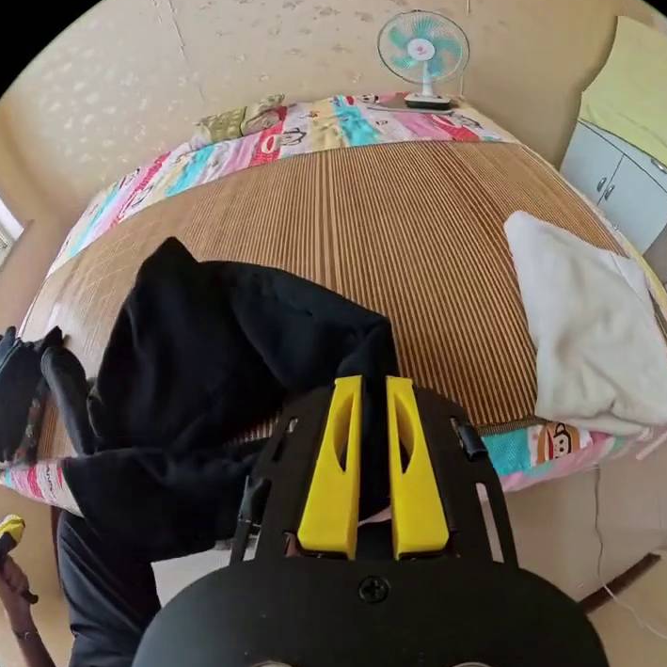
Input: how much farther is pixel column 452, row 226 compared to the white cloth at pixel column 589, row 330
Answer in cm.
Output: 25.1
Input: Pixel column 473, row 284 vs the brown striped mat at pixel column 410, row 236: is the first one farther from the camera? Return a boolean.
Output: false
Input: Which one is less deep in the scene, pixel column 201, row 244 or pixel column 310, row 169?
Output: pixel column 201, row 244
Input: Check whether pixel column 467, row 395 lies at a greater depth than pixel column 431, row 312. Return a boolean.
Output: false
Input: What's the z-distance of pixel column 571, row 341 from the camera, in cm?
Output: 25.0
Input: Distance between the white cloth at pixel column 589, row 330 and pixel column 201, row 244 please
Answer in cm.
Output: 79.8
